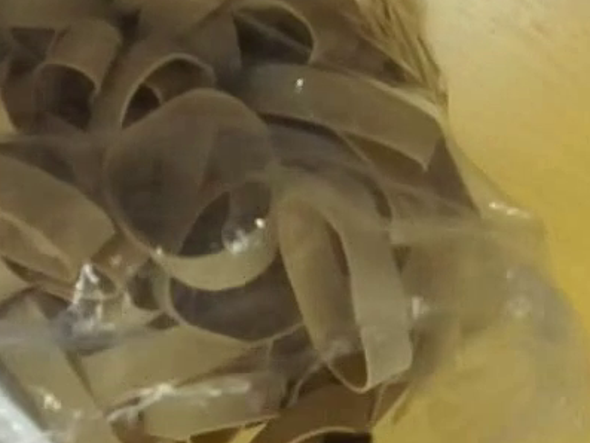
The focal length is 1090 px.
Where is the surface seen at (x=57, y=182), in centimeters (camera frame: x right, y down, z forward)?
(-4.7, -0.7, 23.4)

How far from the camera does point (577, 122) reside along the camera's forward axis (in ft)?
1.380

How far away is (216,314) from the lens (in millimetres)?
244

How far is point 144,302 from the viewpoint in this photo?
24.5 centimetres

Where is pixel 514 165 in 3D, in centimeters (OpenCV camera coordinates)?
(8.8, -2.2, 43.1)

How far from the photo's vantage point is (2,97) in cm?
25.0

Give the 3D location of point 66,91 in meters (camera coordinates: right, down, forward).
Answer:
(-0.049, -0.028, 0.253)

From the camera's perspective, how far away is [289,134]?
0.237m

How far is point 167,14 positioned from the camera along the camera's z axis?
0.259 metres

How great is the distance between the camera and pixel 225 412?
0.270 m

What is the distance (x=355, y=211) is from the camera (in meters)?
0.224

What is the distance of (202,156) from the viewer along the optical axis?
0.237 metres
